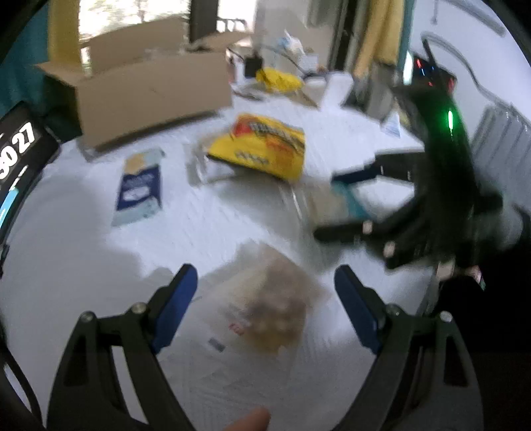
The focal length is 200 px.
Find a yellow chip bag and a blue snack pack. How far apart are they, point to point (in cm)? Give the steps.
Yellow chip bag: at (264, 144), depth ≈ 22.5 cm
Blue snack pack: at (139, 196), depth ≈ 17.9 cm
Gap in the image plane ≈ 14.2 cm
Depth gap = 22.5 - 17.9 = 4.6 cm
Distance = √(gap in the image plane² + depth gap²) = √(14.2² + 4.6²) = 14.9 cm
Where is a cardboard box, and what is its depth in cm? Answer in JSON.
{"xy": [141, 86], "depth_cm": 21.8}
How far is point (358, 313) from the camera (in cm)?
7.8
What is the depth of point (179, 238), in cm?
17.4
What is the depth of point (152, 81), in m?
0.225
